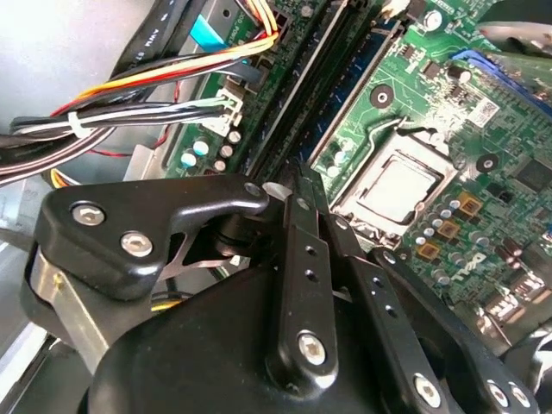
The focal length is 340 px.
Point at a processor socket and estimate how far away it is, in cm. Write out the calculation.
Pixel: (407, 174)
Endpoints: (364, 223), (430, 147)
Size in pixels = sqrt((430 - 364)**2 + (223 - 147)**2) = 101 px
Actual size ~ 5.6 cm
Distance from the camera = focal length * actual size / size in pixels = 340 * 5.6 / 101 = 18.9 cm
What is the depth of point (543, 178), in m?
0.194
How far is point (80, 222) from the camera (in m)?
0.074
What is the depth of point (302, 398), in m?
0.063
